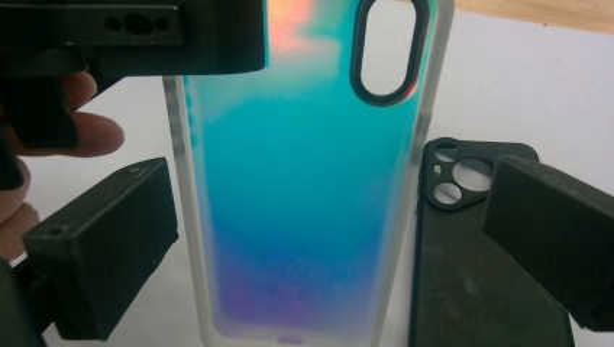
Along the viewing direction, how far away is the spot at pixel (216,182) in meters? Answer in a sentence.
It's 0.107 meters away.
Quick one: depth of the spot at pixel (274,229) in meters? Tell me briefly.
0.115 meters or so.
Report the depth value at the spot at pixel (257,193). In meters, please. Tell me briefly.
Looks like 0.108 meters.
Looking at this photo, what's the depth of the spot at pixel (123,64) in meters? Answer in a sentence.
That's 0.072 meters.
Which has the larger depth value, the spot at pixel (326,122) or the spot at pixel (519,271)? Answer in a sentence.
The spot at pixel (519,271), it's more distant.
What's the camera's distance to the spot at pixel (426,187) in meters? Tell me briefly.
0.217 meters or so.
